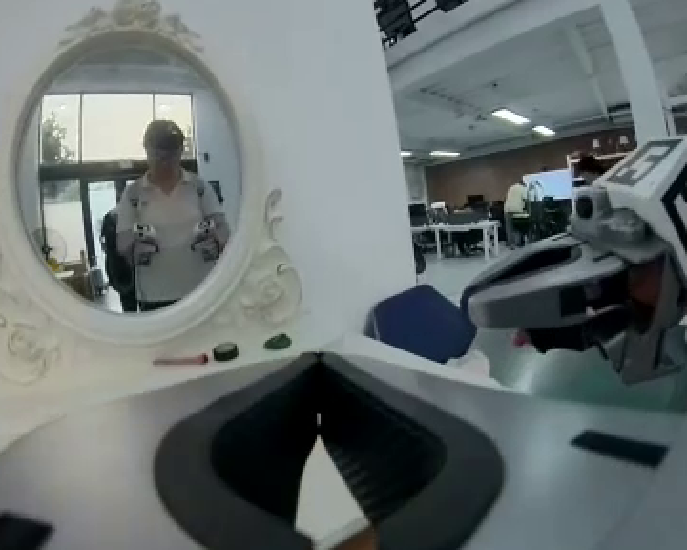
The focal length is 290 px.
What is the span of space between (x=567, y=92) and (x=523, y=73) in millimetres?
1245

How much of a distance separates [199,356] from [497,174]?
18.977 ft

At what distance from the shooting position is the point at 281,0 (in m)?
0.546

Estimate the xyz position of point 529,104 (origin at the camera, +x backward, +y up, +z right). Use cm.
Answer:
(-358.3, 247.3, 297.6)

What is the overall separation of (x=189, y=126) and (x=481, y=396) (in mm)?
646

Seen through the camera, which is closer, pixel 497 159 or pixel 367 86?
pixel 367 86

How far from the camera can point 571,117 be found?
4070 millimetres

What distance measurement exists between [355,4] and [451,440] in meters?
1.184

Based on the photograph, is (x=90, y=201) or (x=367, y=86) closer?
(x=90, y=201)

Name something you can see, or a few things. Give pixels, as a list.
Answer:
- oval mirror [136, 197]

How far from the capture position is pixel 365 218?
84.4cm

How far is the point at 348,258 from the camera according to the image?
0.808 metres

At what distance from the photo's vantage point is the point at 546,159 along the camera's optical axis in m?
4.520

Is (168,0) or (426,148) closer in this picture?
(168,0)

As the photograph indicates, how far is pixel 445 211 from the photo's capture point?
533.7cm

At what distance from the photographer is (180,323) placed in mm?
524

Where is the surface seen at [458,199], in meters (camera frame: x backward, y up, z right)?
(-5.336, 1.399, 2.277)

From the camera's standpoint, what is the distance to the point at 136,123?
434 mm
